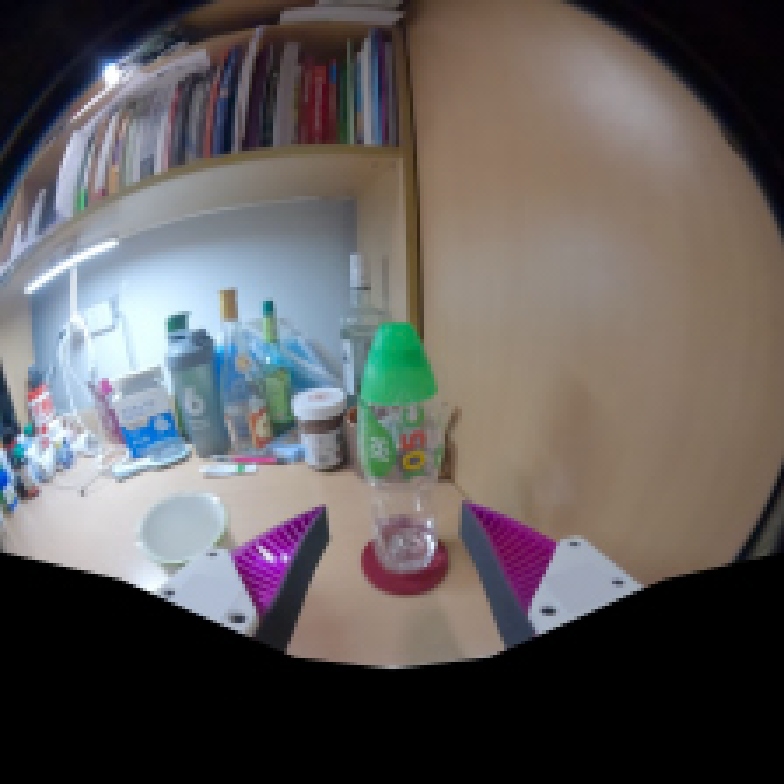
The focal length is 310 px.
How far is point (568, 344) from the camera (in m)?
0.202
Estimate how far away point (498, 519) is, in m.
0.124
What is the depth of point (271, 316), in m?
0.473
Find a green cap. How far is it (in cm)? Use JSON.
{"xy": [397, 372], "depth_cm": 19.6}
